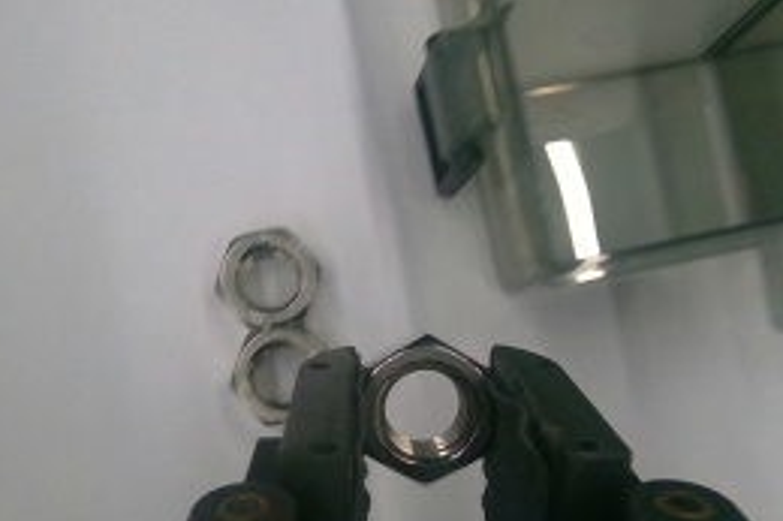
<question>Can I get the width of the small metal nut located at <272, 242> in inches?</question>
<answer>approximately 0.9 inches</answer>
